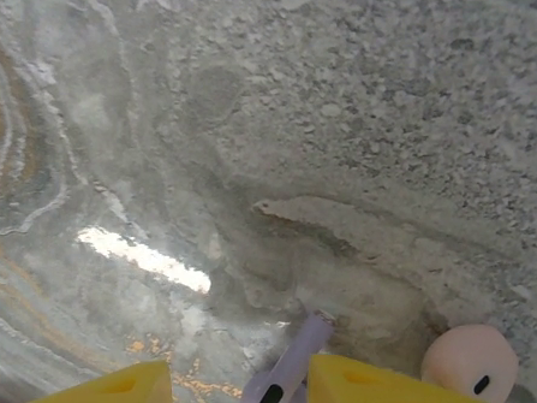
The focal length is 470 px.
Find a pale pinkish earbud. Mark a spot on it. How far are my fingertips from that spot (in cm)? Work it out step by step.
Where the fingertips would meet: at (238, 379), depth: about 9.3 cm
Pale pinkish earbud: at (470, 360), depth: about 8.2 cm
Forward = object depth - fingertip depth = 8.2 - 9.3 = -1.1 cm
Right of the fingertips: about 4.1 cm
Down from the fingertips: about -0.7 cm
Straight-line distance = sqrt(forward^2 + right^2 + down^2) = sqrt((-1.1)^2 + 4.1^2 + (-0.7)^2) = 4.3 cm
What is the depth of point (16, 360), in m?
0.134
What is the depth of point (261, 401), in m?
0.095
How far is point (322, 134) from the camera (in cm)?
8.9
